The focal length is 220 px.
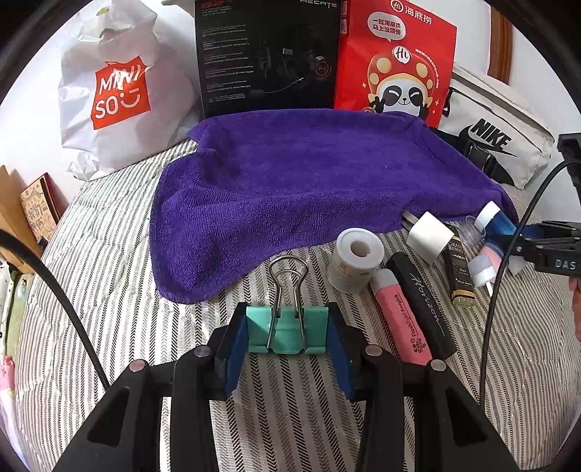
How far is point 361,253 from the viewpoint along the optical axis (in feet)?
0.41

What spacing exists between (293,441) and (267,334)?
6.0cm

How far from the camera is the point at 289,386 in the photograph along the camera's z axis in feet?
0.33

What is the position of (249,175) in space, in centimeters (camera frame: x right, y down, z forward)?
(-3.6, -7.4, 20.6)

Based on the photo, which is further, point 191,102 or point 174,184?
point 191,102

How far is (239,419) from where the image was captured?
0.09 m

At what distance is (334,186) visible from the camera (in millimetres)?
197

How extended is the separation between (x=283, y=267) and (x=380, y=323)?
72 mm

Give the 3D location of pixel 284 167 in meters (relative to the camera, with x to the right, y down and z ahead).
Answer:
(-0.002, -0.086, 0.216)

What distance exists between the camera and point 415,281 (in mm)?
124

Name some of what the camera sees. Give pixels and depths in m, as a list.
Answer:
- tape roll [358, 260]: 0.115 m
- teal binder clip [287, 329]: 0.108 m
- purple towel [291, 174]: 0.207 m
- striped bed [109, 291]: 0.130 m

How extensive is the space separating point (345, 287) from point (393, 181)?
5.74 inches

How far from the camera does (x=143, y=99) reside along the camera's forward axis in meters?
0.18

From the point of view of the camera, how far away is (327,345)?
0.10m

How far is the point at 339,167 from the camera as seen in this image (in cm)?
21.8

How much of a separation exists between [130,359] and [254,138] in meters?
0.27

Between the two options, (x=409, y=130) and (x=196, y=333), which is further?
(x=409, y=130)

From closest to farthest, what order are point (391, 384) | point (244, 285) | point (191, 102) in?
point (391, 384) → point (244, 285) → point (191, 102)
